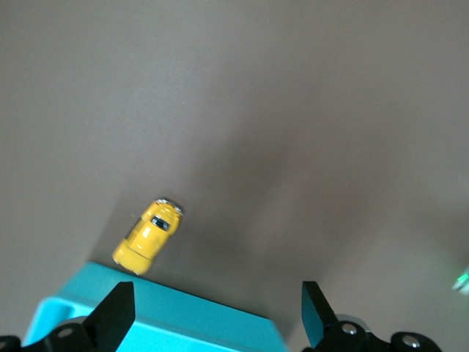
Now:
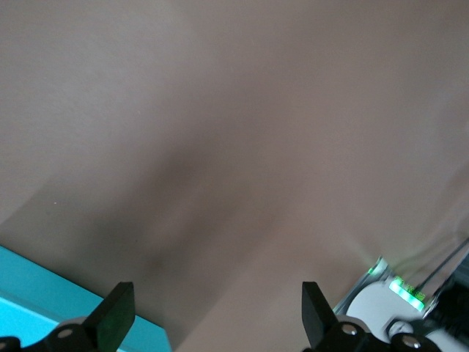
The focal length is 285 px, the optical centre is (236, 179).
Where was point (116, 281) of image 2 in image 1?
[210, 280]
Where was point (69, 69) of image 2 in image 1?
[106, 79]
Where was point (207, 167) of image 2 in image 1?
[270, 139]
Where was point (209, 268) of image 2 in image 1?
[302, 249]
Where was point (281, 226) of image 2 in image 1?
[374, 184]
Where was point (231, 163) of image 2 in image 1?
[295, 128]
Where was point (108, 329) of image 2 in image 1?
on the gripper
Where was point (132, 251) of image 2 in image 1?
[216, 247]
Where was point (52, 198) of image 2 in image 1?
[128, 210]
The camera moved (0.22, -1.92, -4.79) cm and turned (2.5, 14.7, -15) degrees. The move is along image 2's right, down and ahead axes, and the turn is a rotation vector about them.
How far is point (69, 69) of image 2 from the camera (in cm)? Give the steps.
Same point in image 1: (106, 79)
Lens distortion: small
With the camera's turn undone = (106, 79) rotated by (-2.5, -14.7, 15) degrees = (44, 34)
Parallax in y = 34 − 69 = -35 px
Pixels from centre = 34 − 179 = -145 px
Depth = (focal length × move down − pixels from centre × move ahead) ÷ parallax = (285 × (-1.92) − (-145) × (-4.79)) ÷ (-35) = (-547.2 − 694.55) ÷ (-35) = -1241.75 ÷ (-35) = 35.5 cm
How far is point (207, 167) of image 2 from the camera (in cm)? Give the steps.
Same point in image 1: (270, 139)
Lens distortion: small
With the camera's turn undone = (270, 139) rotated by (-2.5, -14.7, 15) degrees = (205, 152)
Parallax in y = 152 − 167 = -15 px
Pixels from centre = 152 − 179 = -27 px
Depth = (focal length × move down − pixels from centre × move ahead) ÷ parallax = (285 × (-1.92) − (-27) × (-4.79)) ÷ (-15) = (-547.2 − 129.33) ÷ (-15) = -676.53 ÷ (-15) = 45.1 cm
